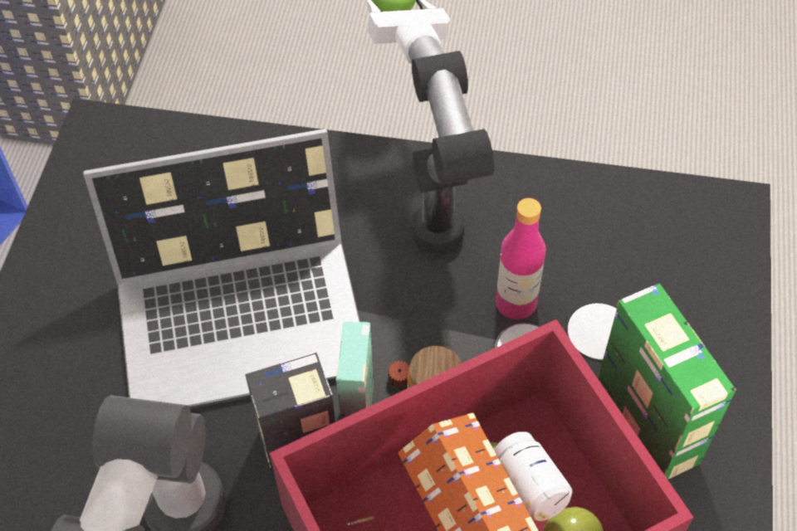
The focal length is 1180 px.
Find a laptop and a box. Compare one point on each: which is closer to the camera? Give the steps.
Laptop: pixel (224, 265), depth ≈ 175.1 cm
Box: pixel (290, 401), depth ≈ 145.3 cm
Comparison: 145.3 < 175.1
Closer to the camera: box
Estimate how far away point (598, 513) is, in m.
1.540
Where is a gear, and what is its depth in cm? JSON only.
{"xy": [398, 374], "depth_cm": 163.5}
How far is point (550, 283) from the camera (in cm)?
174.2
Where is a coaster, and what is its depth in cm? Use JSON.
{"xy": [591, 329], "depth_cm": 169.2}
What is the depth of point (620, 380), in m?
1.566
